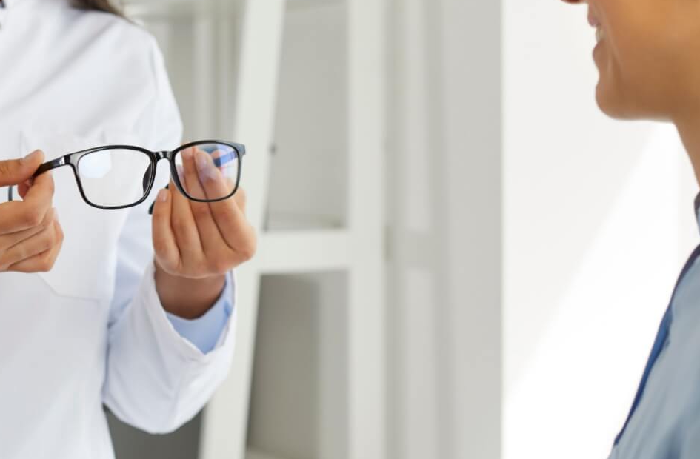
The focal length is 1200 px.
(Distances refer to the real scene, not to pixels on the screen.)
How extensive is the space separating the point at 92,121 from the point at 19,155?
0.31 feet

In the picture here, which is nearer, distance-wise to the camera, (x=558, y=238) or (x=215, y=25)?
(x=558, y=238)

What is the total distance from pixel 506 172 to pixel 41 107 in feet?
3.30

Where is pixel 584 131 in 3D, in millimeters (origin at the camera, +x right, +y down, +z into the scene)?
(418, -175, 2135)

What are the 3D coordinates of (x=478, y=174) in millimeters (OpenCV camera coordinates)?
(233, -100, 2160)

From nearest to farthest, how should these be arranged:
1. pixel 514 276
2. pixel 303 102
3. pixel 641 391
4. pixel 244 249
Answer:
pixel 641 391 → pixel 244 249 → pixel 514 276 → pixel 303 102

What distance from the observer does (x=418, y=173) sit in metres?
2.43

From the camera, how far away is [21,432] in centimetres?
122

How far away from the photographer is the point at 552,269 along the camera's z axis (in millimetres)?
2128

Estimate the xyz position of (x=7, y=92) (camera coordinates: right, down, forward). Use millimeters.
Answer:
(-362, -144, 1265)

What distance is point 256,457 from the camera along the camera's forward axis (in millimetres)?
2907

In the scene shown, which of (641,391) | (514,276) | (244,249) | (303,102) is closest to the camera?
(641,391)

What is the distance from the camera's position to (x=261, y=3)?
7.31 feet

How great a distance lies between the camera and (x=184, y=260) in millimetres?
1184

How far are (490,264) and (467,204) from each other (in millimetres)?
131

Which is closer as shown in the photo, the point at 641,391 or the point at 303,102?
the point at 641,391

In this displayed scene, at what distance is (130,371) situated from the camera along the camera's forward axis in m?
1.31

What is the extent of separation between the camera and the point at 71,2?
1387 millimetres

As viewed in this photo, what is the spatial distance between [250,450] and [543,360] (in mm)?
1107

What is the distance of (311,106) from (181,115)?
2.60ft

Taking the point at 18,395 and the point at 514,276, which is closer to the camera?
the point at 18,395

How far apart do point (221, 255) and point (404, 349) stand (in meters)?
1.32

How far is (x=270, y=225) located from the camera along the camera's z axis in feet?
9.43
